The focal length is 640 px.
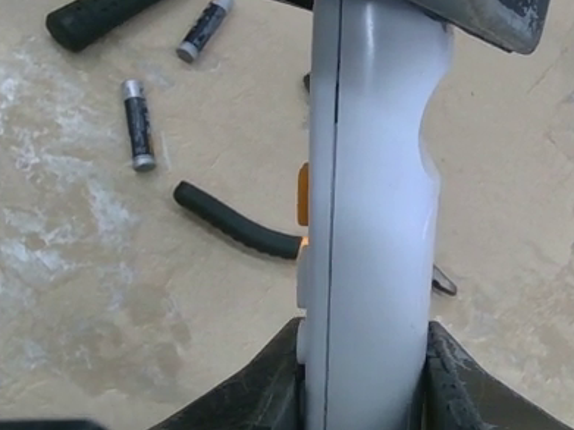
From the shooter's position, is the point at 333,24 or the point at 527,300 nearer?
the point at 333,24

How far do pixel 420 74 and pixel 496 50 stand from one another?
31.8cm

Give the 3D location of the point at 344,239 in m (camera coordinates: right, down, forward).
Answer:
(0.009, 0.004, 0.100)

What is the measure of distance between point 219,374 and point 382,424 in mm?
184

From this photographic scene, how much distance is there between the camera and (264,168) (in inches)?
12.51

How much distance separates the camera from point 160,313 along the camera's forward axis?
284 mm

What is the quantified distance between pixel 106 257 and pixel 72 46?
0.097 m

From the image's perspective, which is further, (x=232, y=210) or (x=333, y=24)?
(x=232, y=210)

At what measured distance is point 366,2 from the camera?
9.4 cm

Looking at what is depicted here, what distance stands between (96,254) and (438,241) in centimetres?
16.7

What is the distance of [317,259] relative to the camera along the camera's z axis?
102mm

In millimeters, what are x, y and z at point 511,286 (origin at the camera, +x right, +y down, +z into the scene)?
(123, 39, 335)

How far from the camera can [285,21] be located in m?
0.348

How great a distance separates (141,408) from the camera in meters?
0.270

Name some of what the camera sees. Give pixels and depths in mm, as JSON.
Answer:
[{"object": "white remote control", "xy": [367, 245], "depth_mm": 101}]

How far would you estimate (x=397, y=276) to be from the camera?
10.2 cm

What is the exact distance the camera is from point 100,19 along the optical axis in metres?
0.304

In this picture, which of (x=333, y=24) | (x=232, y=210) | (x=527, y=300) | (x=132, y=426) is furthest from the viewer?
(x=527, y=300)
